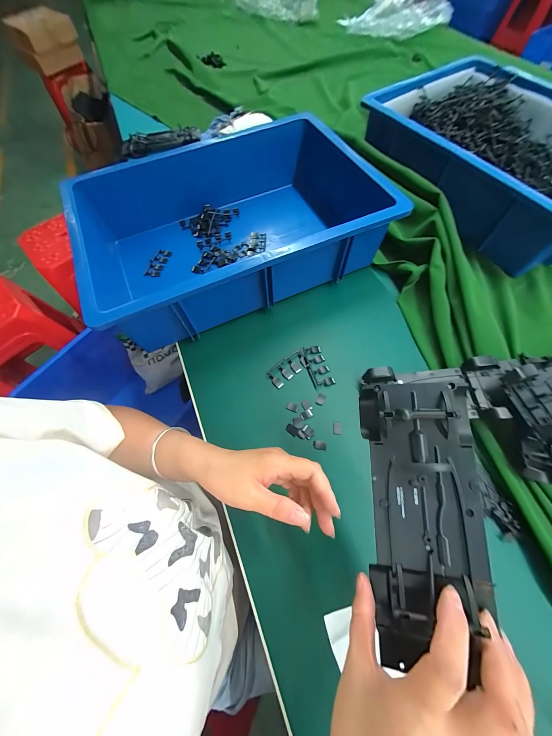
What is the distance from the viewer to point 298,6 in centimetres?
86.6

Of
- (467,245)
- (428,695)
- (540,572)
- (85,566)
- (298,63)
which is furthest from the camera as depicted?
(298,63)

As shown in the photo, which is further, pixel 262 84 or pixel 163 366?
pixel 163 366

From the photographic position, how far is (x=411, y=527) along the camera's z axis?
180 millimetres

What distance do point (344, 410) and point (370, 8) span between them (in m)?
1.355

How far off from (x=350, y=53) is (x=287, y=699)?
1.303 m

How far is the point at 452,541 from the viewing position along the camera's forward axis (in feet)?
0.560

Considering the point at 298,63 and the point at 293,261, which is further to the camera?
the point at 298,63

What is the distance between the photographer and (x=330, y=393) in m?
0.360

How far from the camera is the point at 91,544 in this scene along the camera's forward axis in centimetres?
17.7

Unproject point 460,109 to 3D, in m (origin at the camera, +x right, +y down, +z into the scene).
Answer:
(0.326, -0.455, 0.450)

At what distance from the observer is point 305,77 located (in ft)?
2.429

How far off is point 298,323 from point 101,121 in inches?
64.99

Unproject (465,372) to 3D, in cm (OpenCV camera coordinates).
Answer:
(24.6, 0.6, 33.2)

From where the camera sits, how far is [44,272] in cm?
86.4

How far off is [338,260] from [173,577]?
0.421 meters

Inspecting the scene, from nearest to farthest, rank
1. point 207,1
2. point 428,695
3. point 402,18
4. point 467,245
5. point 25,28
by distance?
point 428,695 < point 467,245 < point 402,18 < point 207,1 < point 25,28

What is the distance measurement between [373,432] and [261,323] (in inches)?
10.27

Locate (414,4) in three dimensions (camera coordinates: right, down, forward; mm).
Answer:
(446, -1174, 825)

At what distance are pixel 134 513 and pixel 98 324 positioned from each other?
0.668 ft

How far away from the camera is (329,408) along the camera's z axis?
0.351 meters

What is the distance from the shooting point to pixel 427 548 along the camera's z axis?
0.175 m

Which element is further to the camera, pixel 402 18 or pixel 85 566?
pixel 402 18
